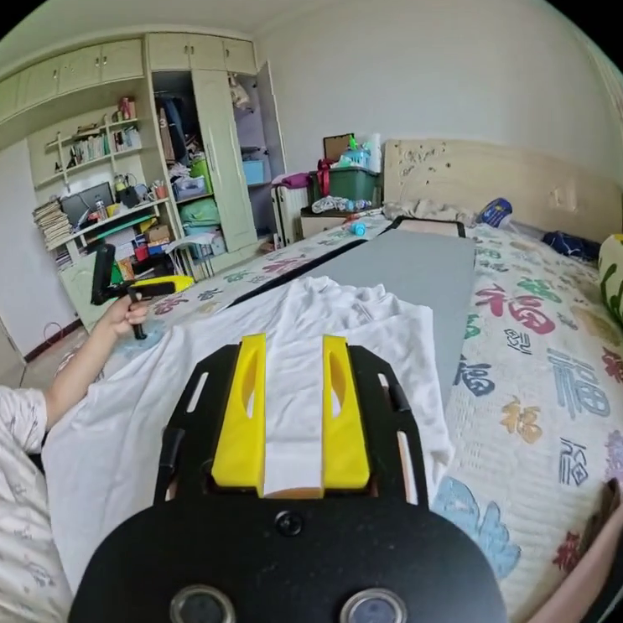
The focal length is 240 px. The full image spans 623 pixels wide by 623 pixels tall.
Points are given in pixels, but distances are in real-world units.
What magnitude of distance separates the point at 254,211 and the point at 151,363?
2.56 m

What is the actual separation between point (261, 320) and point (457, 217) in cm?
139.7

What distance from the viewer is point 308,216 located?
176.2cm

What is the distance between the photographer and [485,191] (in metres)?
1.28

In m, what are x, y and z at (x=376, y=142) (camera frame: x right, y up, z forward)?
(0.528, 1.358, 1.627)

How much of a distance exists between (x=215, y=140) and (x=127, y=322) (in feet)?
7.40

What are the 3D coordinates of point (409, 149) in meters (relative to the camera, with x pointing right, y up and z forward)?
(0.748, 1.231, 1.510)

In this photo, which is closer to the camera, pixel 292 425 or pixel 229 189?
pixel 292 425

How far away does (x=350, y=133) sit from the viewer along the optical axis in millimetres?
1741

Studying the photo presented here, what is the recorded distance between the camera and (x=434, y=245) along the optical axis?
2.787 ft

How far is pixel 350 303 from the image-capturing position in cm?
48.7

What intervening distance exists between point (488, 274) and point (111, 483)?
3.005ft

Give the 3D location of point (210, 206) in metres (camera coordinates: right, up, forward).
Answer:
(-0.951, 1.030, 2.063)

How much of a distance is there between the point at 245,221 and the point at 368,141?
1414 mm

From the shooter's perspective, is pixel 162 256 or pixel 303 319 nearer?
pixel 303 319

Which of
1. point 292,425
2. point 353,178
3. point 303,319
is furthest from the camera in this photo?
point 353,178

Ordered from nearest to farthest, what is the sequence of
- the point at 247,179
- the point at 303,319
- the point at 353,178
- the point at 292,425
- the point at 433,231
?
the point at 292,425, the point at 303,319, the point at 433,231, the point at 353,178, the point at 247,179

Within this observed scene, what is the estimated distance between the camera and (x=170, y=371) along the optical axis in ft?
1.12

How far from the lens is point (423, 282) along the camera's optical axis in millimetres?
554

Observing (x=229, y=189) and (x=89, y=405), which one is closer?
(x=89, y=405)

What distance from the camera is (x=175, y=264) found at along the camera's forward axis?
5.704 ft

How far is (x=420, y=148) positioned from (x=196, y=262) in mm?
2141

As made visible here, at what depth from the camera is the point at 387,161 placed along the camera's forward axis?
5.417 feet
